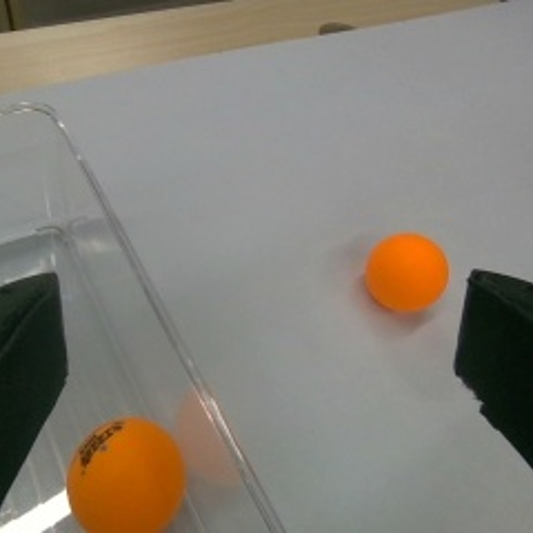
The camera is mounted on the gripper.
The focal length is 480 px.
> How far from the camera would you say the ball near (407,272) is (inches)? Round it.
Depth: 9in.
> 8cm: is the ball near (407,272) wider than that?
Nope.
